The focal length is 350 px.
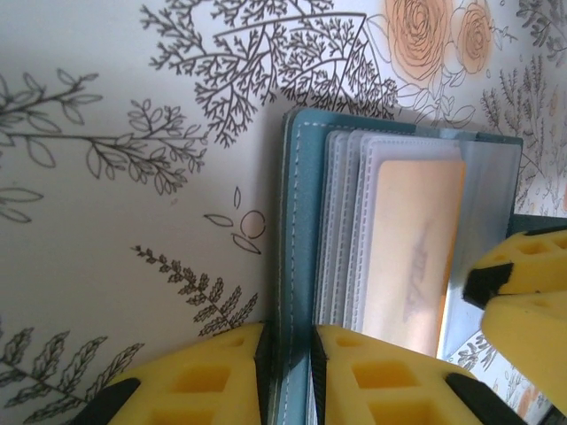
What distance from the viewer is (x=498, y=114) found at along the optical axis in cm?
16.7

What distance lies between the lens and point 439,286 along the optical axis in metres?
0.122

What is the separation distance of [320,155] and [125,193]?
4.4cm

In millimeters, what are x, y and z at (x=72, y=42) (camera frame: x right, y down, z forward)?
(-35, -28, 57)

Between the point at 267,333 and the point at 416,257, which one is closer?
the point at 267,333

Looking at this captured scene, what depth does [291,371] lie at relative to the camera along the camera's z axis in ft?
0.300

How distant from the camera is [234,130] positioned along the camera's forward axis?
0.078m

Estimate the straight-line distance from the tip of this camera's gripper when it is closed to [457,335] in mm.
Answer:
93

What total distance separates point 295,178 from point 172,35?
3.9 cm

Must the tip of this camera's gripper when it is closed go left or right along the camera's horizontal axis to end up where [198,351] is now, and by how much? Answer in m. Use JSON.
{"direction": "left", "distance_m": 0.020}

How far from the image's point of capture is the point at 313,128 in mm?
82

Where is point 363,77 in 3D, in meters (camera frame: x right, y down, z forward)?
(0.023, -0.040, 0.102)

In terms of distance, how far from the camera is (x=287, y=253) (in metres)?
0.085

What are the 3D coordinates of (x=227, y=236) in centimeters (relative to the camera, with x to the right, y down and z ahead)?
(-1.4, 0.6, 8.2)

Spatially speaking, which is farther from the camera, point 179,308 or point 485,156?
point 485,156

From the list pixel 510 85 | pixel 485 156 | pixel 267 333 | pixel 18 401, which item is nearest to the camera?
pixel 18 401

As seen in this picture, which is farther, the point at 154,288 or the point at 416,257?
the point at 416,257

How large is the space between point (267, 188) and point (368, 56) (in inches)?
2.04

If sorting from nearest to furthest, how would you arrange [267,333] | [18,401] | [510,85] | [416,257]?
[18,401], [267,333], [416,257], [510,85]

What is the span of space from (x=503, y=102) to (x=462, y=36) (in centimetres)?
5.4

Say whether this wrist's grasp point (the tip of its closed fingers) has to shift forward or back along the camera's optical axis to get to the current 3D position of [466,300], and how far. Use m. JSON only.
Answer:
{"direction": "forward", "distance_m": 0.047}

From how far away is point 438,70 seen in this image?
0.416ft

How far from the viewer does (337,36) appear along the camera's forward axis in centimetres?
9.3

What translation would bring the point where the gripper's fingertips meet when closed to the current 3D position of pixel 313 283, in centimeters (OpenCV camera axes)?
(0.5, -1.6, -0.4)

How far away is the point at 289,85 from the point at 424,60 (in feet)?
0.207

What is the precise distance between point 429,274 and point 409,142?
1.84 inches

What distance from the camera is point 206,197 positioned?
3.03 inches
